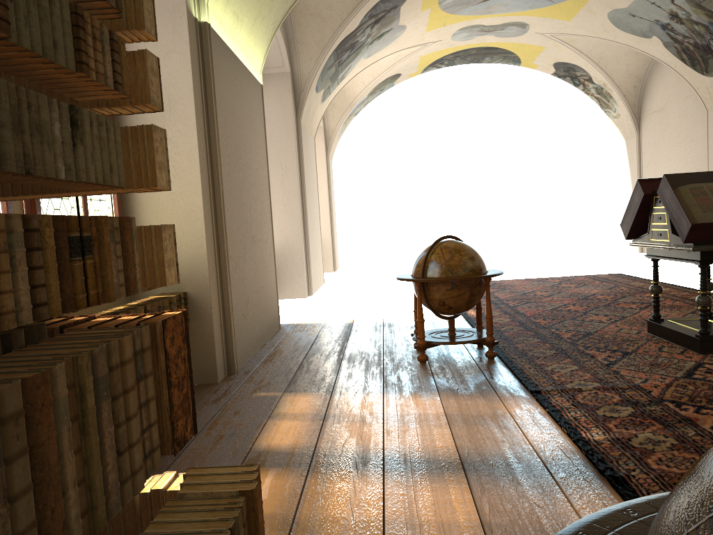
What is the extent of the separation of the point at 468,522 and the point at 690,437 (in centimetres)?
194

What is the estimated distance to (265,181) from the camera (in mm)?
9811

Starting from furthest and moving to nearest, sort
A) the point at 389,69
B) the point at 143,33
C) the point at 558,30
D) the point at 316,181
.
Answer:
the point at 389,69 > the point at 558,30 > the point at 316,181 > the point at 143,33

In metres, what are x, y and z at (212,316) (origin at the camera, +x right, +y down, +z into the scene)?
(-1.57, 0.40, 6.73)

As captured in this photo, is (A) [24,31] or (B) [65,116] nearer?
(A) [24,31]

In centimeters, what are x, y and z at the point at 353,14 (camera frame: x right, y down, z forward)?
(-7, -581, 1351)

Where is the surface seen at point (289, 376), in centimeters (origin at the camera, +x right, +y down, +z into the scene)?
(-75, 108, 688)

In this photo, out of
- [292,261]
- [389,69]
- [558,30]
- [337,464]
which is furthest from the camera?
[389,69]

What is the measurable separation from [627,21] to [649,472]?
1653 centimetres

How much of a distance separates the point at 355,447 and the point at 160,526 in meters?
2.40

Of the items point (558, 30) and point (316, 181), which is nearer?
point (316, 181)

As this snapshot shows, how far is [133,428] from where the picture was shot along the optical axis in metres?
2.24

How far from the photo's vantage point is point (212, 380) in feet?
22.3

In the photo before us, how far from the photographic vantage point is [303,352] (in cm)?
816

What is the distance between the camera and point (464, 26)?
61.4 ft

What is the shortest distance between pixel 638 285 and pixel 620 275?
2.19 m

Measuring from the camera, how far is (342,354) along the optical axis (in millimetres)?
7874

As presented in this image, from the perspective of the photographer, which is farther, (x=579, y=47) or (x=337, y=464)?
(x=579, y=47)

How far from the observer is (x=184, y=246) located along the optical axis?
21.9 ft

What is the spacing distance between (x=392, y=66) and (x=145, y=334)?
19683mm

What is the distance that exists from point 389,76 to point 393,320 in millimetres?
13676

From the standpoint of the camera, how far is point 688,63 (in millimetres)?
16805

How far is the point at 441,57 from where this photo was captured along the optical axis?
864 inches
